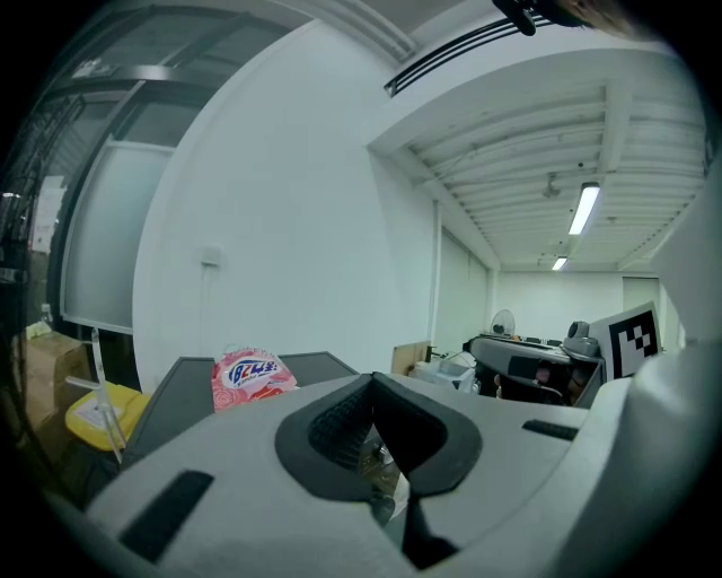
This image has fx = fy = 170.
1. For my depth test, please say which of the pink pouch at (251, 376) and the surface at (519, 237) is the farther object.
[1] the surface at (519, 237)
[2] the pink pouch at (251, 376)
1
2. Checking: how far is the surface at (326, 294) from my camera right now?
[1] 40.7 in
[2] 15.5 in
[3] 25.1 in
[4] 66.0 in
1
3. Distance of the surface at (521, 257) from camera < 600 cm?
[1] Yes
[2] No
1
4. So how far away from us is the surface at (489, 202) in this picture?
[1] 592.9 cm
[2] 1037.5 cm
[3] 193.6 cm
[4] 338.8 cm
3
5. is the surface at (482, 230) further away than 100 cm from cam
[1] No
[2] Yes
2
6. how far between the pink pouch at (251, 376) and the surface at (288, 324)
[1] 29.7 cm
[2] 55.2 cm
2
